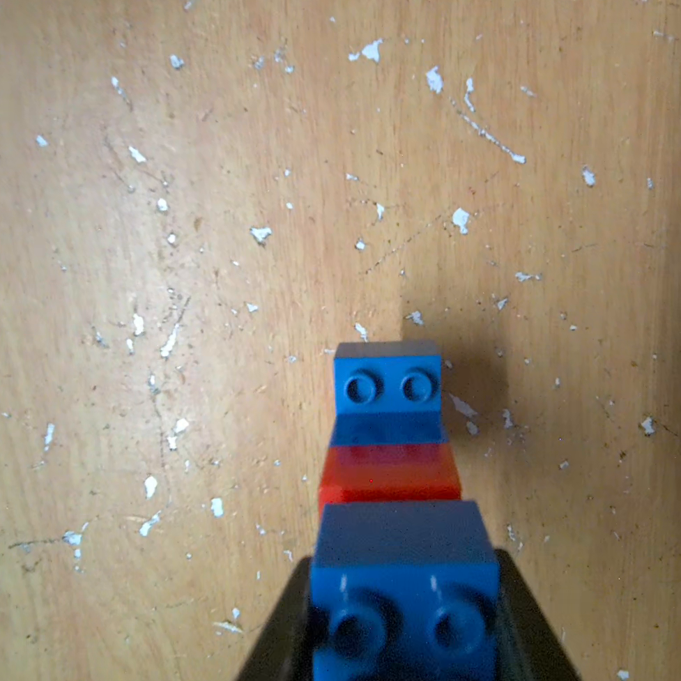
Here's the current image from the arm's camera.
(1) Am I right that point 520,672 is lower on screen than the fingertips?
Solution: yes
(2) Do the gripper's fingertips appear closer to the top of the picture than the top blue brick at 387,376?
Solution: no
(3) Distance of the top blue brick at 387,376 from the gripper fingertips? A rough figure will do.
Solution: 0.05 metres
